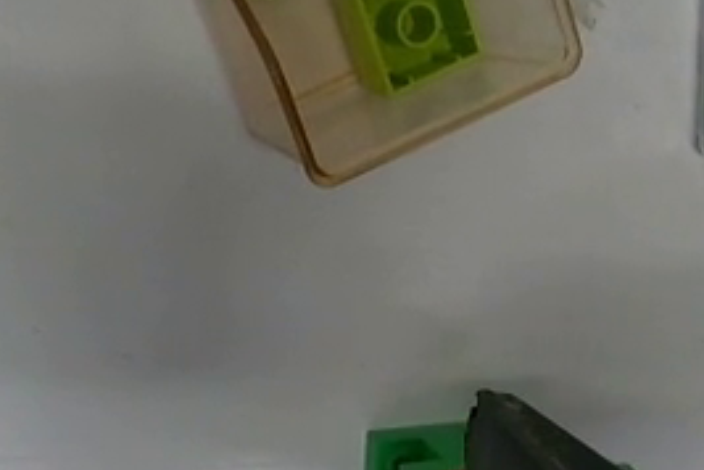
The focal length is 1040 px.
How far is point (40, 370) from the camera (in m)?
0.32
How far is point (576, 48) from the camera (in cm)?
26.5
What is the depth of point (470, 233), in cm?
34.5
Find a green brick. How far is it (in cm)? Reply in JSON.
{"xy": [404, 25], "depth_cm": 30.0}
